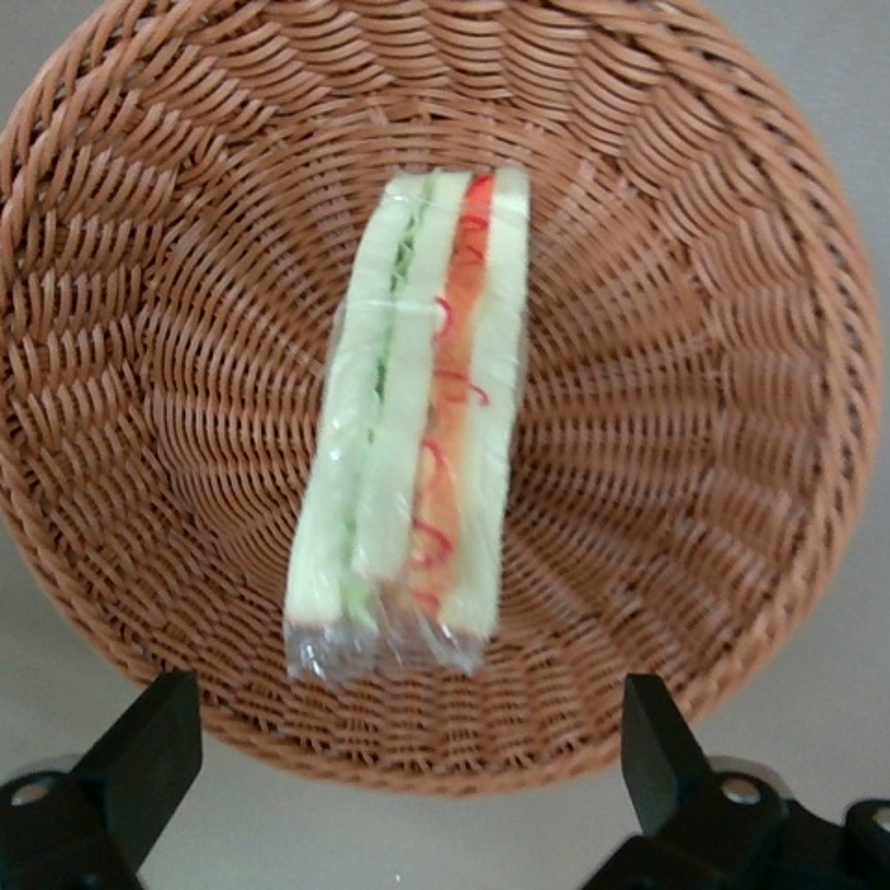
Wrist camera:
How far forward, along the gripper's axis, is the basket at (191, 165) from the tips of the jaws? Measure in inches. ~4.1 in
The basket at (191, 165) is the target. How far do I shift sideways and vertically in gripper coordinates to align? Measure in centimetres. 8.2 cm left / 13.5 cm up
